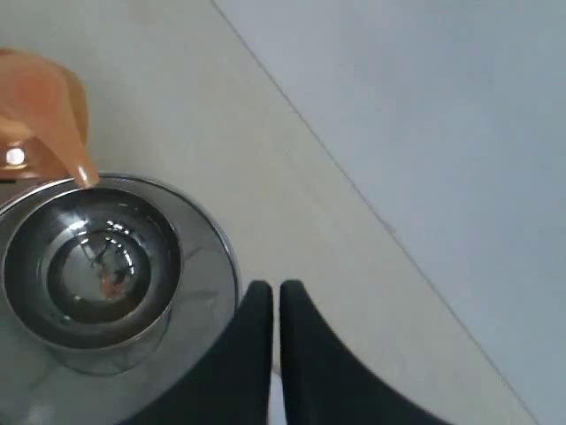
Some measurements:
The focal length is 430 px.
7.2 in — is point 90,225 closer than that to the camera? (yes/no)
No
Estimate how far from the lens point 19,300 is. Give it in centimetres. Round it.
Looks like 36 cm.
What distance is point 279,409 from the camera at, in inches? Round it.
Estimated at 17 in.
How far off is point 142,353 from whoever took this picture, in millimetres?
Close to 395 mm.
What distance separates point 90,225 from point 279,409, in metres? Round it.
About 0.25 m.
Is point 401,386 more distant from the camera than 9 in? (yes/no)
Yes
